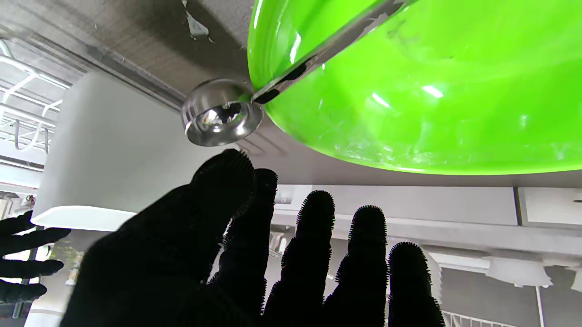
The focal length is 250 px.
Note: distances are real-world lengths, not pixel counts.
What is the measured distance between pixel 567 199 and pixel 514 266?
0.114 metres

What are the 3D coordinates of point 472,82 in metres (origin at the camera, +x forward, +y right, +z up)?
(0.134, 0.102, 0.049)

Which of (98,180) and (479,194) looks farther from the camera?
(479,194)

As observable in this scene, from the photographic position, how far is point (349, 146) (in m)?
0.155

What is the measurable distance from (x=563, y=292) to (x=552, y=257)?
40 millimetres

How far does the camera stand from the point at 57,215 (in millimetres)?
134

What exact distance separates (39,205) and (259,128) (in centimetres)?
18.6

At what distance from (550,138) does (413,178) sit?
25.6 cm

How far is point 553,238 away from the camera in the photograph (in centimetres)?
30.7

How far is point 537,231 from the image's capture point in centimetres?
31.7

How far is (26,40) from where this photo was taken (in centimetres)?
16.8

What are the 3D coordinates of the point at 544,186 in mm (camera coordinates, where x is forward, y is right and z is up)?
(328, 350, -18)

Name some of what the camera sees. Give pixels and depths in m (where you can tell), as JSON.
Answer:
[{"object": "green bowl", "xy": [409, 86], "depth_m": 0.142}, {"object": "metal spoon", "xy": [221, 114]}]

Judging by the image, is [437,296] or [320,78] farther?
[437,296]

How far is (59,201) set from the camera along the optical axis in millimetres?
125

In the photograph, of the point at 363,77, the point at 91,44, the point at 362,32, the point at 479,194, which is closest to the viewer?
the point at 362,32

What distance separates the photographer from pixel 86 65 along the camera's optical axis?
189 millimetres

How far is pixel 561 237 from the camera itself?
30.4 centimetres
